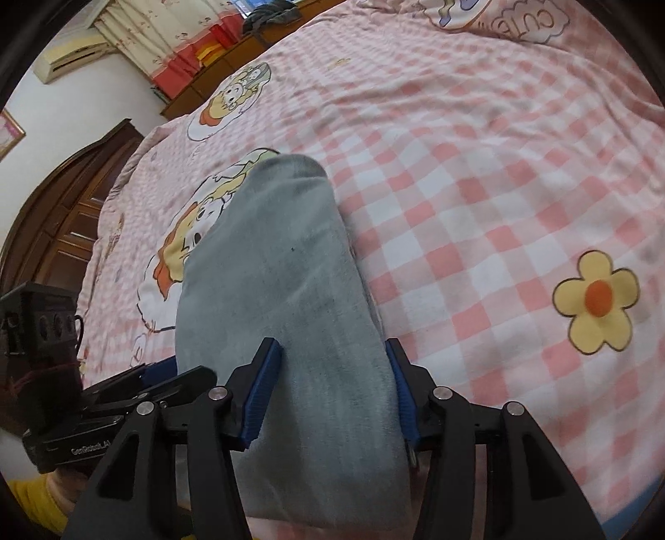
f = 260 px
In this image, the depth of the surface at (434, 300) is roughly 11.5 cm.
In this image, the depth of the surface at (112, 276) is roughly 54.3 cm.
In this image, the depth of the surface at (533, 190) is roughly 10.8 cm.
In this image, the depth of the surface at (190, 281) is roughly 17.7 cm.
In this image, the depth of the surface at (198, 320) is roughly 15.7 cm.
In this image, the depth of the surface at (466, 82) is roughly 17.1 cm.
